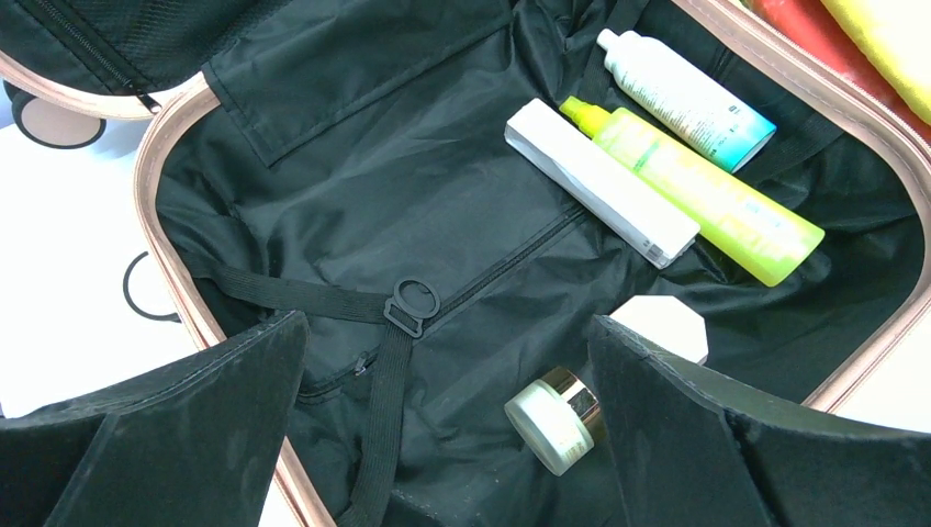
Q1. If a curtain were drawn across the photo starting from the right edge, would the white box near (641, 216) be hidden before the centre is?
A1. Yes

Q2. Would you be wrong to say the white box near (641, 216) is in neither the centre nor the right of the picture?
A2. Yes

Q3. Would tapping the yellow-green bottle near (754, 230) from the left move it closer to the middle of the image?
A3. No

